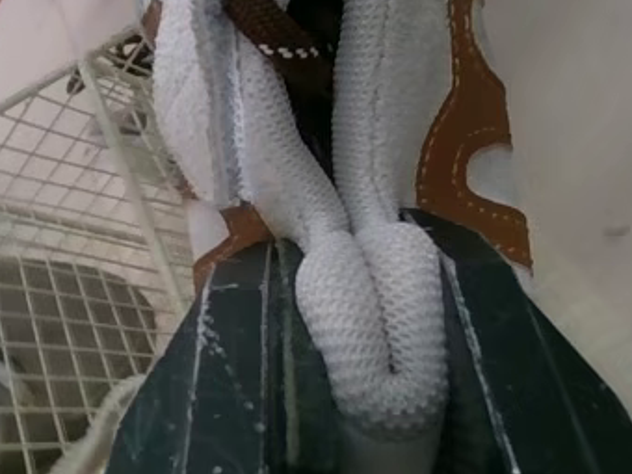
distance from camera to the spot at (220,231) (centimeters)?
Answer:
It's roughly 9 cm from the lens.
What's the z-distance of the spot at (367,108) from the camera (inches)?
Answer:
3 in from the camera.
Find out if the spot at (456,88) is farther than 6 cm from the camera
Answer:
Yes.
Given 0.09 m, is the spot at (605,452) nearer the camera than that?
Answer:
Yes.
